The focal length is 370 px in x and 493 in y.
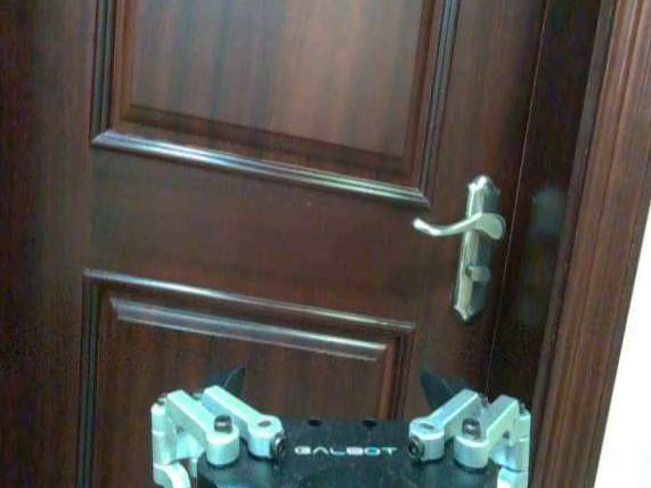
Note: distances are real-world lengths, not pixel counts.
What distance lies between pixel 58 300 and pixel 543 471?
0.60 meters

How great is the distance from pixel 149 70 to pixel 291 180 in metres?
0.20

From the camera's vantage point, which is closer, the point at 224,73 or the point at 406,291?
the point at 224,73

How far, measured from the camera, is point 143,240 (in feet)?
1.53

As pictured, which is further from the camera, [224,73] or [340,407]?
[340,407]

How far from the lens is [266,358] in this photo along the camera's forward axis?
489 millimetres

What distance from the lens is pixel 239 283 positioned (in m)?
0.48

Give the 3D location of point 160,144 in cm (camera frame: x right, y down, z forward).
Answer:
(-20.6, -9.3, 45.8)

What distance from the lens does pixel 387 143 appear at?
475 millimetres

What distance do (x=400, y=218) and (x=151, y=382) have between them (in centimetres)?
36.6

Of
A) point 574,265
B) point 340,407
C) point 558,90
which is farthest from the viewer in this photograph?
point 340,407

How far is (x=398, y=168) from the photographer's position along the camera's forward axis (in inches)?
18.87

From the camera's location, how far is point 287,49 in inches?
18.03

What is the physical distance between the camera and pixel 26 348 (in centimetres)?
46.8

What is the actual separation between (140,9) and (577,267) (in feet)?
1.77

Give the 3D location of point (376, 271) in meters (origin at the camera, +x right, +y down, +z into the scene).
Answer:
(0.066, 0.027, 0.488)

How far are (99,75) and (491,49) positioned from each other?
482mm

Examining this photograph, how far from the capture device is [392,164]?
0.48m

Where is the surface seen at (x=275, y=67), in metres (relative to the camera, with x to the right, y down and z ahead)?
(-0.062, -0.162, 0.459)

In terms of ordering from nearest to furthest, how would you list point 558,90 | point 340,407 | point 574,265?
point 574,265 → point 558,90 → point 340,407

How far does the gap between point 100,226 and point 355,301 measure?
13.05 inches

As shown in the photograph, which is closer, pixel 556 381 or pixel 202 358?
pixel 556 381

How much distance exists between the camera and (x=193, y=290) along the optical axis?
475 millimetres
